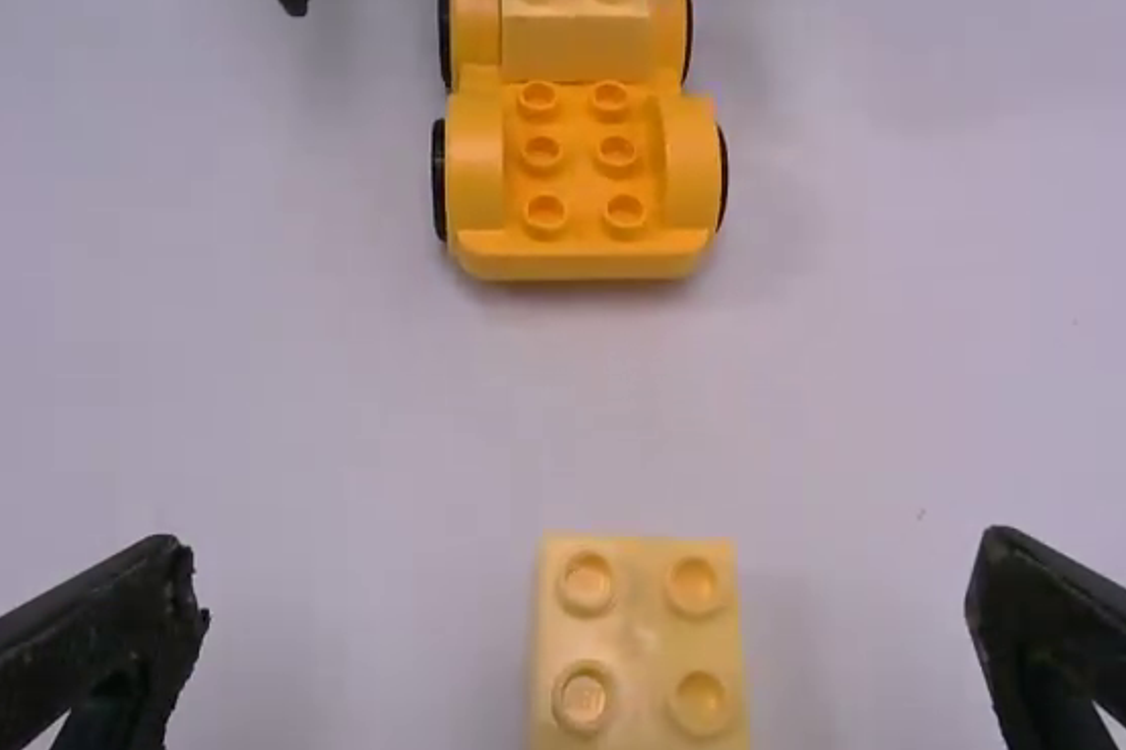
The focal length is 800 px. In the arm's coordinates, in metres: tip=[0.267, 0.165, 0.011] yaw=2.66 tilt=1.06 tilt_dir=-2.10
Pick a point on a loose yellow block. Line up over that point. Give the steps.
Loose yellow block: at (637, 655)
Spot straight below the gripper: (565, 629)
Gap right in the image ~ 0.011 m
Gap up in the image ~ -0.003 m
Image right, in the arm's axes = (cos(yaw), sin(yaw)) = (cos(2.66), sin(2.66)) = (-0.886, 0.463)
Image up, in the arm's axes = (-sin(yaw), cos(yaw)) = (-0.463, -0.886)
Move = gap right * image right + gap up * image up = 0.011 * (-0.886, 0.463) + (-0.003) * (-0.463, -0.886) = (-0.008, 0.008) m
New position = tip + move = (0.267, 0.165) + (-0.008, 0.008) = (0.259, 0.173) m
Distance to move = sqrt((-0.008)**2 + 0.008**2) = 0.011 m
Lined up already (within 0.02 m)? 0.011 < 0.02, so yes
